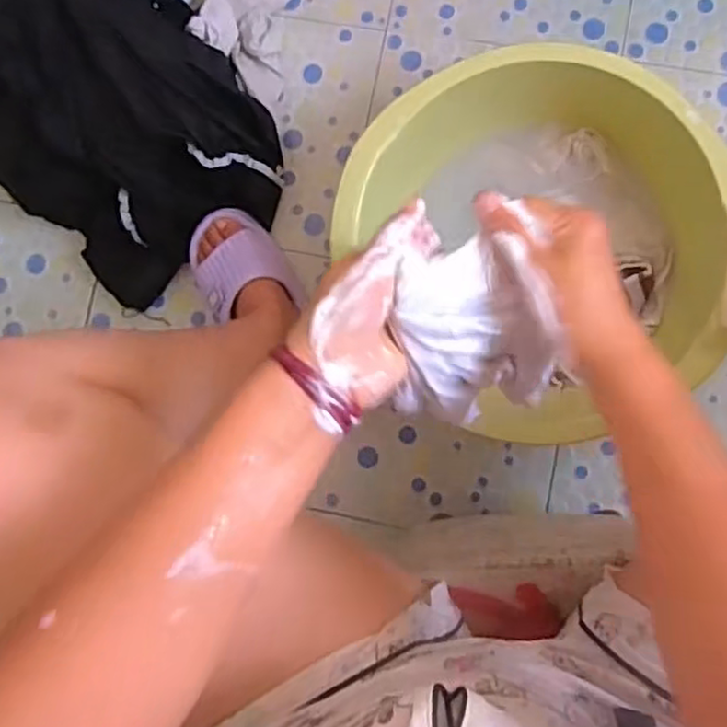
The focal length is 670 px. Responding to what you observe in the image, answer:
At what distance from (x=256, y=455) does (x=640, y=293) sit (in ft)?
1.633

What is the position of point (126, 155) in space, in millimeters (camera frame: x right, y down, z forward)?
(-258, -236, 763)

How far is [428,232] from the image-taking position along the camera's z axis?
0.372 meters

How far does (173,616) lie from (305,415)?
101 millimetres

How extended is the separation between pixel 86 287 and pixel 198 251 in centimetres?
16.7

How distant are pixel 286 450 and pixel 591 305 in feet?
0.561

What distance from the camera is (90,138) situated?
736mm

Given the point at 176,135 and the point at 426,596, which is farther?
the point at 176,135

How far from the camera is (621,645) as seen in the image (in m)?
0.445

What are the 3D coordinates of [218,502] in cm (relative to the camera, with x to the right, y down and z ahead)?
(-6.4, 6.1, 33.8)

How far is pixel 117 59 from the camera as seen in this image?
709mm

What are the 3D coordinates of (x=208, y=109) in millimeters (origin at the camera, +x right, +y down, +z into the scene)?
(-174, -294, 763)

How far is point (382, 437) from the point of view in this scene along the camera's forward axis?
2.706ft

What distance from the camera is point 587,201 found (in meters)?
0.727

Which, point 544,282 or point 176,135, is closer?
point 544,282

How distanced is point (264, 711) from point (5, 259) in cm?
71.0

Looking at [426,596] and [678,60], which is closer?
[426,596]

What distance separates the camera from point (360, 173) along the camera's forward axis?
63.7 cm

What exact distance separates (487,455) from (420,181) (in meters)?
0.330

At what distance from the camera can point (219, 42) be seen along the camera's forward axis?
0.803 metres

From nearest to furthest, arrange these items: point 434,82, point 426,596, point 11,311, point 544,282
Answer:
point 544,282 < point 426,596 < point 434,82 < point 11,311

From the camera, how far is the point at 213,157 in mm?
774

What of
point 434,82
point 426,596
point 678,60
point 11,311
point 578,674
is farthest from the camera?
point 11,311
